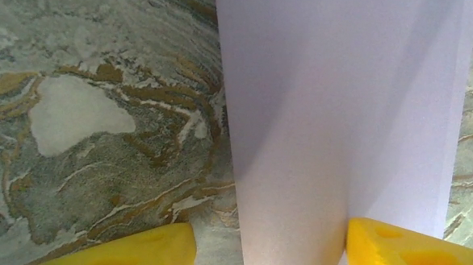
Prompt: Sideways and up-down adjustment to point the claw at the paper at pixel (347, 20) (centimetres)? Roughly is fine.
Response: Right 2 cm / up 6 cm

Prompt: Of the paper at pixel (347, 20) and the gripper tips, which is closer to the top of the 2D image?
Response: The paper at pixel (347, 20)

